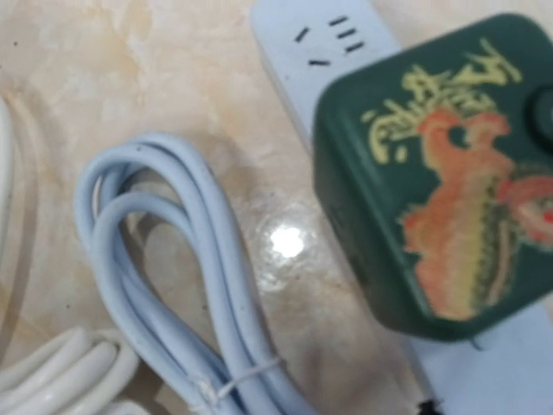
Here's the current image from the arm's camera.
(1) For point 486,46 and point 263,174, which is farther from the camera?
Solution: point 263,174
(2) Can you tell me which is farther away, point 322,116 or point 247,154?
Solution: point 247,154
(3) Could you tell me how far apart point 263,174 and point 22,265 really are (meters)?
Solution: 0.109 m
